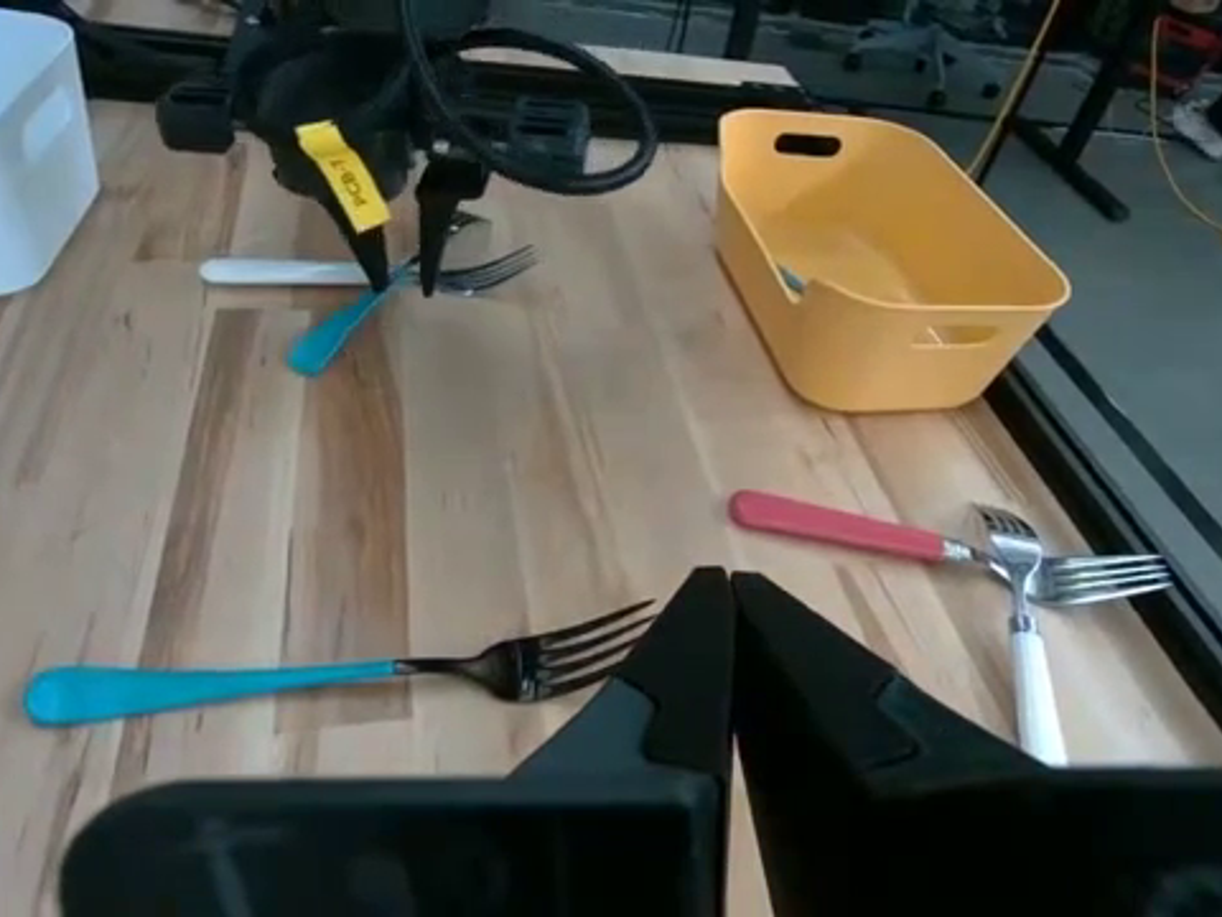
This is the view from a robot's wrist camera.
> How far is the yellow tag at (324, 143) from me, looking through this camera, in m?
Estimated at 0.305 meters.
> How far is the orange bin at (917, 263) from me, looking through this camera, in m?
Estimated at 0.527 meters.
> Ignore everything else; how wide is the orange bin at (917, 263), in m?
roughly 0.219 meters
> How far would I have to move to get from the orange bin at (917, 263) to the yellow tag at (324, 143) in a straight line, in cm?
I get 36.4 centimeters.
